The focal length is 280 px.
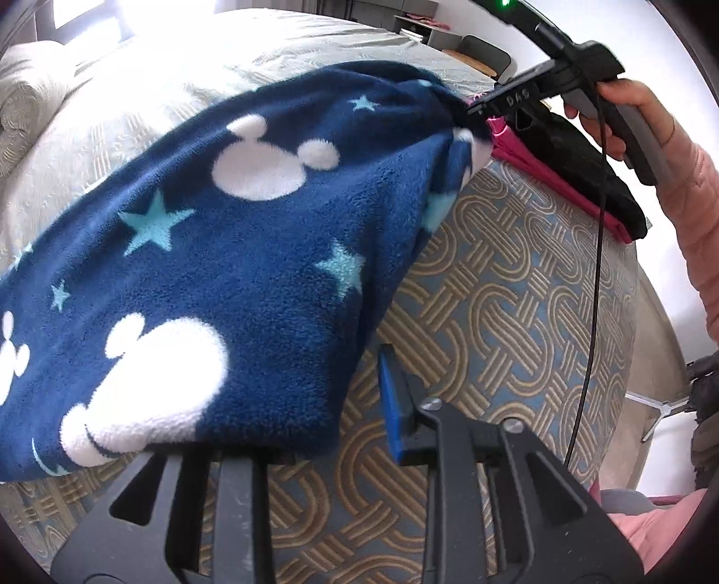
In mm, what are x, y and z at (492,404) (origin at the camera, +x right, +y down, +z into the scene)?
(77, 63, 126)

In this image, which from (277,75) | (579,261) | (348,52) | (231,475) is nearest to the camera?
(231,475)

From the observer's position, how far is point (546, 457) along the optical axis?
0.052 m

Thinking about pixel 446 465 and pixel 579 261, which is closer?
pixel 446 465

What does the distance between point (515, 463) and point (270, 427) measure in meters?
0.066

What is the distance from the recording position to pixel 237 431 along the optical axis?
6.1 centimetres

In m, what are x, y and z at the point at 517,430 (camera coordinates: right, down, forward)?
(0.051, 0.044, 0.065)

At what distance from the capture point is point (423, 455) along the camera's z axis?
0.065m

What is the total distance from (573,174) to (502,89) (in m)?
0.166

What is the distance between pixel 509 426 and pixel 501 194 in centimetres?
21.0

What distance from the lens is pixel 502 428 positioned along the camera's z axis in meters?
0.068

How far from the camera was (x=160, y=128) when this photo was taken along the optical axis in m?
0.213

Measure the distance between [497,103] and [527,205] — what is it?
11.0 cm

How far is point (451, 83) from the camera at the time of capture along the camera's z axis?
1.221 feet

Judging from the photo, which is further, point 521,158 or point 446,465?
point 521,158

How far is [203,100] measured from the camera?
243mm

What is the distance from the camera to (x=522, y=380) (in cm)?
13.5

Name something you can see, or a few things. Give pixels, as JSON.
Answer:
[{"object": "bed", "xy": [494, 279]}, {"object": "blue fleece pants", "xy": [252, 252]}]
